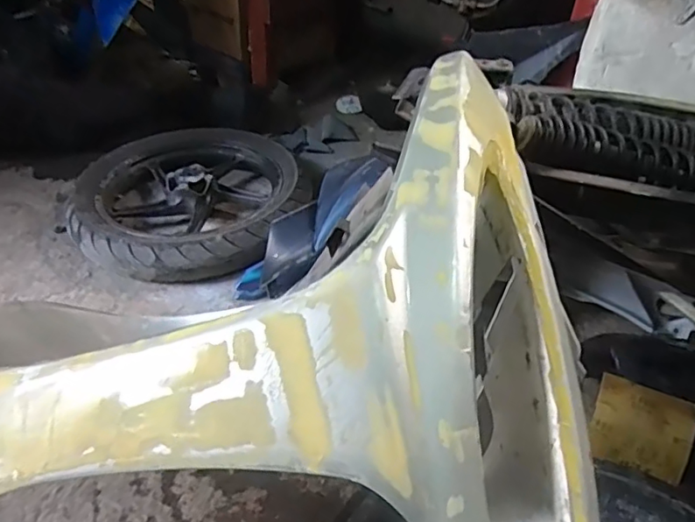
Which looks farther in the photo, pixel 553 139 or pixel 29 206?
pixel 29 206

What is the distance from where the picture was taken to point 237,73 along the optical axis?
1501 mm

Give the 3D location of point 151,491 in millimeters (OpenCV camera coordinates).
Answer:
(-251, 296, 713)

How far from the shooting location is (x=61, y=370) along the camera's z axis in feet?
1.20

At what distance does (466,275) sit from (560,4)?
115.6 centimetres

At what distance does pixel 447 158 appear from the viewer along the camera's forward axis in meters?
0.36

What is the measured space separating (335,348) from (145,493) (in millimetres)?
529

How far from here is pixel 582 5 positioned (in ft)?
3.29

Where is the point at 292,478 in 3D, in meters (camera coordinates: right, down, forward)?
(-0.072, 0.286, 0.730)

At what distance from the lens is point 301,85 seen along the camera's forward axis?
1702 mm

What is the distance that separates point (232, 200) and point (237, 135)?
158 millimetres

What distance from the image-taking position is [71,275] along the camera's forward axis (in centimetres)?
104.1

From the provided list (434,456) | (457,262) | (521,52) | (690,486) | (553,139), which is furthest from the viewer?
(521,52)

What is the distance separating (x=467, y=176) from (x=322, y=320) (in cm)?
13.4

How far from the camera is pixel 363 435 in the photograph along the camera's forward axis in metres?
0.30

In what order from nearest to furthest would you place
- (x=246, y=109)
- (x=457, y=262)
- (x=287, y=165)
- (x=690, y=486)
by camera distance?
1. (x=457, y=262)
2. (x=690, y=486)
3. (x=287, y=165)
4. (x=246, y=109)

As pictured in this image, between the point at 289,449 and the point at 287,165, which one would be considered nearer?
the point at 289,449

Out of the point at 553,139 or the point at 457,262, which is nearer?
the point at 457,262

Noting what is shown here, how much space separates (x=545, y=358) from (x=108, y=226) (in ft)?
2.81

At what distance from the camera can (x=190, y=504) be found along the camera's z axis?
2.296 feet

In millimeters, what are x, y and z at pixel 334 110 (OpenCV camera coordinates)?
(-37, -439, 1623)

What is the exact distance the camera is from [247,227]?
1.00 metres

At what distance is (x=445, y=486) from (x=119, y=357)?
214 mm
